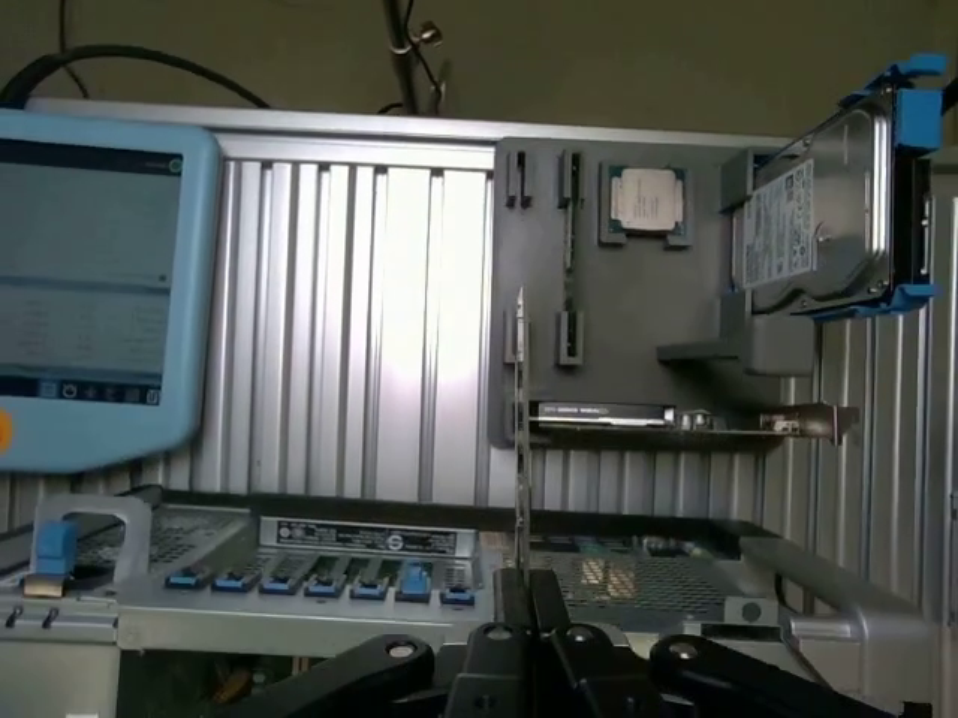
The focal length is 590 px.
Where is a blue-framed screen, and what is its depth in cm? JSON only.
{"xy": [90, 286], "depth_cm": 37.5}
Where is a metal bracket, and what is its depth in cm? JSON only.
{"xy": [674, 421], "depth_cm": 33.5}
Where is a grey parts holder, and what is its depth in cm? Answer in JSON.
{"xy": [629, 299], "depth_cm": 41.2}
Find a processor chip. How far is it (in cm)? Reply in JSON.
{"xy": [647, 199], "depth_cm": 40.1}
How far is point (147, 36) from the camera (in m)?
1.264
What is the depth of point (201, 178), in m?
0.377
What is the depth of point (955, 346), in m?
0.429
